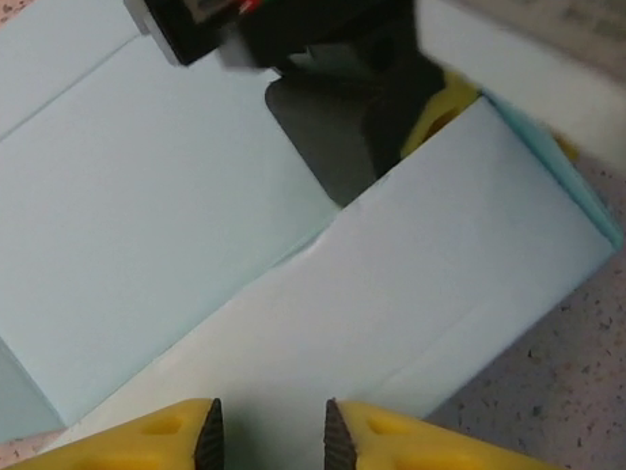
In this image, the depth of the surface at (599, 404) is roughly 20.0 cm.
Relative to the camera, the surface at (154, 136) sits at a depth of 20.4 cm.
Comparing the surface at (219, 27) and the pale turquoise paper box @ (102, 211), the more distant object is the pale turquoise paper box @ (102, 211).
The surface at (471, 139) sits 10.5 cm from the camera.
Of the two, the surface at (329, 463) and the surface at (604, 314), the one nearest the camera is the surface at (329, 463).
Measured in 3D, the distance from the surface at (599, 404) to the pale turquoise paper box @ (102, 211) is 19.6 cm.
